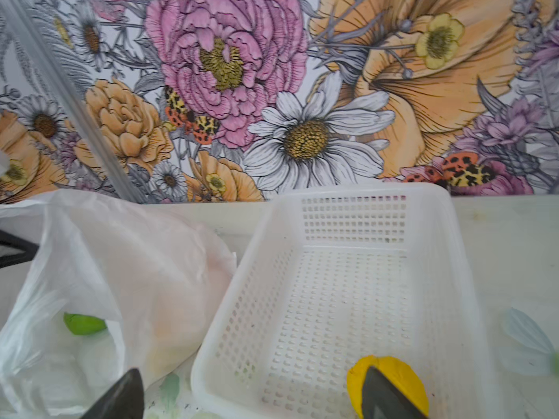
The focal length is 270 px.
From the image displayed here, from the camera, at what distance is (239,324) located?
33.7 cm

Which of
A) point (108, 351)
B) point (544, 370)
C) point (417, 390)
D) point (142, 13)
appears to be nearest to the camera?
point (417, 390)

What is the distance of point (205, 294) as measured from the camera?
0.36m

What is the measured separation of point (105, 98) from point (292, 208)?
1.977ft

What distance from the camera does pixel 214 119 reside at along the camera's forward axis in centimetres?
63.6

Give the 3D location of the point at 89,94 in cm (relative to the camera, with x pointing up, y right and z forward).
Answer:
(29.5, -52.5, 70.3)

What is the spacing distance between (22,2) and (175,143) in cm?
44.5

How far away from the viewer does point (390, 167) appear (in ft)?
1.90

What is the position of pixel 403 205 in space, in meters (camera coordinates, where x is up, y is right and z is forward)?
(0.003, 0.184, 0.425)

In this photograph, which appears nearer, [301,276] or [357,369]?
[357,369]

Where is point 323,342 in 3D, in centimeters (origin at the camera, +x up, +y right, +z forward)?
(-17.4, 6.0, 36.4)

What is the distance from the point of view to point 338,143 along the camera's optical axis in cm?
58.0

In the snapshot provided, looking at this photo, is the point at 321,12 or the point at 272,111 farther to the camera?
the point at 272,111

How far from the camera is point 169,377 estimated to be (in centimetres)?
37.0

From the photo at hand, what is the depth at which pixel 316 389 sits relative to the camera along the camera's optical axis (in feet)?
1.06

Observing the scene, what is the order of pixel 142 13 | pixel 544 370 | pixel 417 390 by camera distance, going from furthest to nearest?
pixel 142 13 > pixel 544 370 > pixel 417 390

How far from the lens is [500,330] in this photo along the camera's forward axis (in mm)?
340

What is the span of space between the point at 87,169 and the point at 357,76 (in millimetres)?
770

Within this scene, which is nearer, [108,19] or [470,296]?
[470,296]

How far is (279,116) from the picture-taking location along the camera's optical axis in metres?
0.58

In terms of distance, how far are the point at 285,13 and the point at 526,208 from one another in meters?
0.50

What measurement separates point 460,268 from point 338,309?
16.7 cm

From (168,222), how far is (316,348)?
0.26 meters
